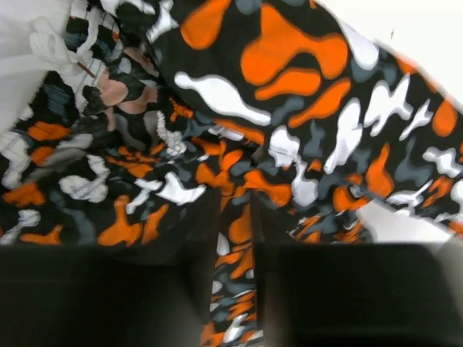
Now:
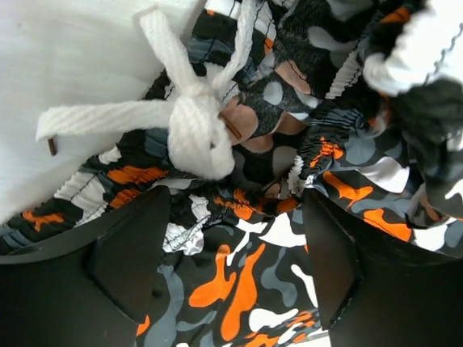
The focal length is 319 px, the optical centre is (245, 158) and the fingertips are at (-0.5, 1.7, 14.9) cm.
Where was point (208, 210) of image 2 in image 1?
[106, 167]
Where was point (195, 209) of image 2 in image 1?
[92, 166]
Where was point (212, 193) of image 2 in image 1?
[105, 154]
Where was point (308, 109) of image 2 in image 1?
[152, 77]
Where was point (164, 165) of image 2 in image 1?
[65, 122]
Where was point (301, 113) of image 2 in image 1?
[149, 80]
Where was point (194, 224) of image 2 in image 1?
[95, 178]
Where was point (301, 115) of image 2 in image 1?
[150, 82]
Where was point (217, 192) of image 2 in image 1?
[108, 153]
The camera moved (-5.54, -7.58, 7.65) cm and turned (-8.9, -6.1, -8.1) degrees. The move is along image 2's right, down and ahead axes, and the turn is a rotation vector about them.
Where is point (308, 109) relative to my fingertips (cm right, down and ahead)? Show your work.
Match in image 1: (152, 77)
Lens distortion: small
With the camera's turn undone = (152, 77) rotated by (8.9, 6.1, 8.1) degrees = (200, 14)
Disparity in x = 200 − 308 = -108 px
Pixels from centre = 200 − 245 = -45 px
Depth = (focal length × move right − pixels from centre × move ahead) ÷ disparity = (319 × (-5.54) − (-45) × 7.65) ÷ (-108) = (-1767.26 − (-344.25)) ÷ (-108) = -1423.01 ÷ (-108) = 13.2 cm
Right of the camera = (x − centre x) × depth ÷ focal length = (308 − 245) × 13.2 ÷ 319 = 2.6 cm
Down from the camera = (y − centre y) × depth ÷ focal length = (109 − 158) × 13.2 ÷ 319 = -2.0 cm
From the fingertips = (right, down, depth) − fingertips = (2.6, -2.0, 13.2) − (-0.5, 1.7, 14.9) = (3.1, -3.7, -1.7) cm
If I closed now, would that point be between the fingertips? no
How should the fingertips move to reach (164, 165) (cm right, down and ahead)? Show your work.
Match in image 1: (65, 122)
Lens distortion: small
With the camera's turn undone = (65, 122) rotated by (8.9, 6.1, 8.1) degrees = (112, 51)
Disparity in y = 51 − 165 = -114 px
Pixels from centre = 51 − 158 = -107 px
Depth = (focal length × move down − pixels from centre × move ahead) ÷ disparity = (319 × (-7.58) − (-107) × 7.65) ÷ (-114) = (-2418.02 − (-818.55)) ÷ (-114) = -1599.47 ÷ (-114) = 14.0 cm
Right of the camera = (x − centre x) × depth ÷ focal length = (164 − 245) × 14.0 ÷ 319 = -3.6 cm
Down from the camera = (y − centre y) × depth ÷ focal length = (165 − 158) × 14.0 ÷ 319 = 0.3 cm
From the fingertips = (right, down, depth) − fingertips = (-3.6, 0.3, 14.0) − (-0.5, 1.7, 14.9) = (-3.1, -1.4, -0.9) cm
If I closed now, would that point be between the fingertips? maybe
